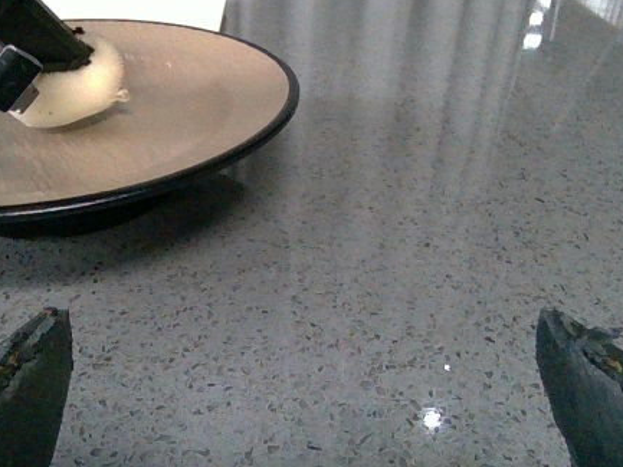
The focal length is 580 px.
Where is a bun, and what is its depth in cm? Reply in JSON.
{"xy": [79, 91], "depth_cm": 27.5}
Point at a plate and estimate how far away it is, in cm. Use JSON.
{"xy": [203, 78], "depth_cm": 31.7}
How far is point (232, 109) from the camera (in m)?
0.278
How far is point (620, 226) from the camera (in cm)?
25.6
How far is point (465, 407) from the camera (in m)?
0.168
